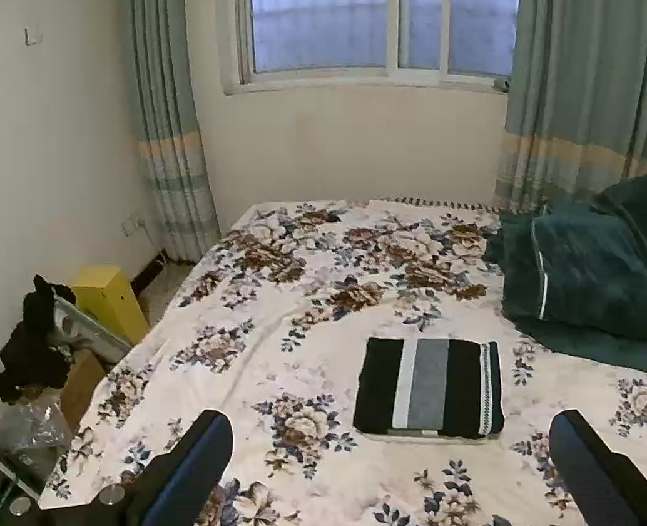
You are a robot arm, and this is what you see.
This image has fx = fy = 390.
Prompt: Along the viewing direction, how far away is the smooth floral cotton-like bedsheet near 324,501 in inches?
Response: around 23.0in

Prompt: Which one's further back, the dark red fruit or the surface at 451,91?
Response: not in this picture

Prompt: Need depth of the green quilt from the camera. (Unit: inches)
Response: around 29.3in

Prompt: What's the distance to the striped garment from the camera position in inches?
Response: around 29.0in

